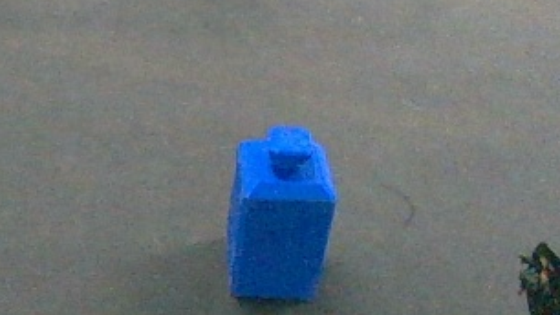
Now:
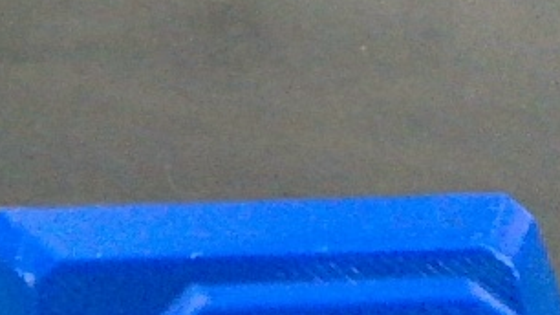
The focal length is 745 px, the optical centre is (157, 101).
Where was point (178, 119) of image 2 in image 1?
[173, 84]
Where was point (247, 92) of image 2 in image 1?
[243, 59]
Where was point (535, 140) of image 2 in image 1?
[533, 105]
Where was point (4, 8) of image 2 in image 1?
out of view
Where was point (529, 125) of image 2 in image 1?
[527, 91]
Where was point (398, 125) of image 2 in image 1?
[395, 90]
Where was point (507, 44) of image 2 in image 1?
[505, 16]
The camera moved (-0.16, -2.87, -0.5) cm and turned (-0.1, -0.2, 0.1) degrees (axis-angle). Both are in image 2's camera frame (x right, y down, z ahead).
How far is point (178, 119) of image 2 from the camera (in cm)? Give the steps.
In image 1: (173, 84)
Lens distortion: small
Without the rotation = (173, 84) rotated by (0.1, 0.2, -0.1) degrees = (176, 83)
Disparity in y = 83 - 119 = -36 px
Pixels from centre = 83 - 101 = -18 px
Depth = (focal length * move down - pixels from centre * move ahead) / disparity = (745 * (-2.87) - (-18) * (-0.5)) / (-36) = (-2138.15 - 9) / (-36) = -2147.15 / (-36) = 59.6 cm
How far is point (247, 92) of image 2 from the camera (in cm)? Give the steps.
In image 1: (243, 59)
Lens distortion: small
Without the rotation = (243, 59) rotated by (0.1, 0.2, -0.1) degrees = (246, 58)
Disparity in y = 58 - 92 = -34 px
Pixels from centre = 58 - 101 = -43 px
Depth = (focal length * move down - pixels from centre * move ahead) / disparity = (745 * (-2.87) - (-43) * (-0.5)) / (-34) = (-2138.15 - 21.5) / (-34) = -2159.65 / (-34) = 63.5 cm
